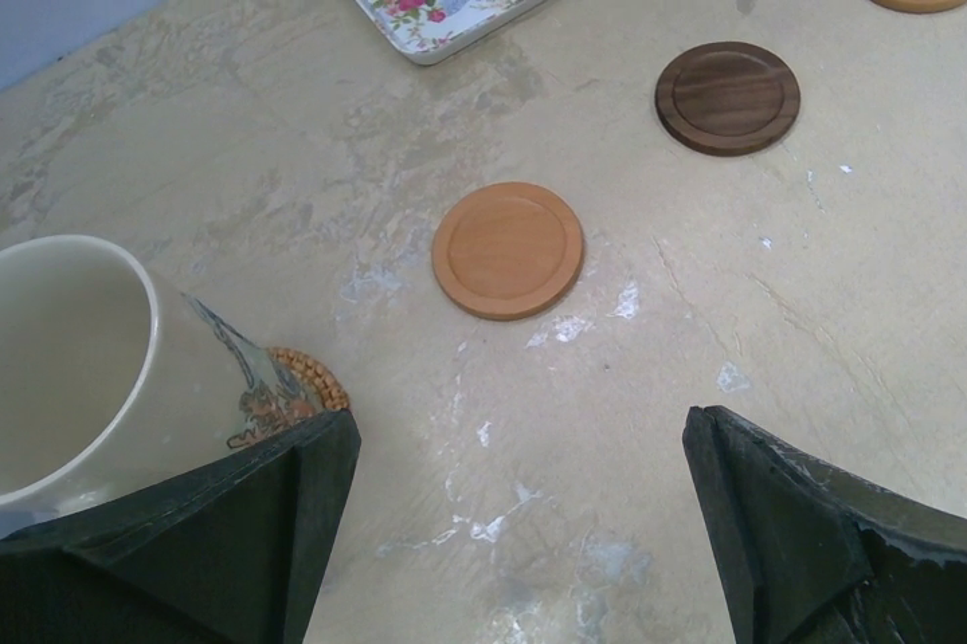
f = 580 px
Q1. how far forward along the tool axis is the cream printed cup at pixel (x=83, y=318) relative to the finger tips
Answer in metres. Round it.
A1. It's 0.07 metres.

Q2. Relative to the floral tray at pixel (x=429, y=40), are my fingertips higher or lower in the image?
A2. In the image, the fingertips appear lower than the floral tray at pixel (x=429, y=40).

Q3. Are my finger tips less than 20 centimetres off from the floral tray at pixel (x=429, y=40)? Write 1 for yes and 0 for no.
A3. 0

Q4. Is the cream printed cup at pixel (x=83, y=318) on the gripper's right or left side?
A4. Left.

